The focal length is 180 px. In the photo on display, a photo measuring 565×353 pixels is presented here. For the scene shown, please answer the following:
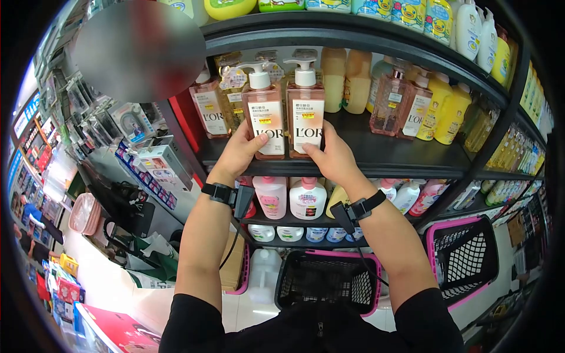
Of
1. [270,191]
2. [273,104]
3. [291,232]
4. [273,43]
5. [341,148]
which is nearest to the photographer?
[273,43]

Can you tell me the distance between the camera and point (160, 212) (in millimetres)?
865

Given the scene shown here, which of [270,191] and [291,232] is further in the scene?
[291,232]

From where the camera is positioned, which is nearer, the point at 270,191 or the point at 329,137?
the point at 329,137

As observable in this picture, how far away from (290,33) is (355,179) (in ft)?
0.901

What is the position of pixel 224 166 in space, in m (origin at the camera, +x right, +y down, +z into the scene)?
(-0.116, -0.014, 0.347)

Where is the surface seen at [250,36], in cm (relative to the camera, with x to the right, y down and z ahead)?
(-4.8, -19.8, 20.5)

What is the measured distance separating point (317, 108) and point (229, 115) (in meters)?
0.227

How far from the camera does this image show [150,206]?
79.8 centimetres

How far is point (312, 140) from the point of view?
0.363 metres

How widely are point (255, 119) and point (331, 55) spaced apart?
10.65 inches

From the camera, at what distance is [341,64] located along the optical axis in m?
0.398

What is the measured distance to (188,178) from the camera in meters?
0.518

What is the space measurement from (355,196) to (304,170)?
0.151 metres

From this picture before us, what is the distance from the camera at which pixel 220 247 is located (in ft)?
1.073

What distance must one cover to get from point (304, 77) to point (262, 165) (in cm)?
23.1

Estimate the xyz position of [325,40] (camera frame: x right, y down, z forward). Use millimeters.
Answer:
(59, -187, 198)

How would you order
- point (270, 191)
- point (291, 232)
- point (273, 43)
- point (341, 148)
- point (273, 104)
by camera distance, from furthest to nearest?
point (291, 232) > point (270, 191) > point (341, 148) > point (273, 104) > point (273, 43)

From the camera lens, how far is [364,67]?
0.386 metres

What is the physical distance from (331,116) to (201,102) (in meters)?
0.379

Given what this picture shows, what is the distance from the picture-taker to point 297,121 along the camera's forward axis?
13.05 inches

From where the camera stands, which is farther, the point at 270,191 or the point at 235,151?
the point at 270,191

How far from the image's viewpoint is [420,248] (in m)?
0.247
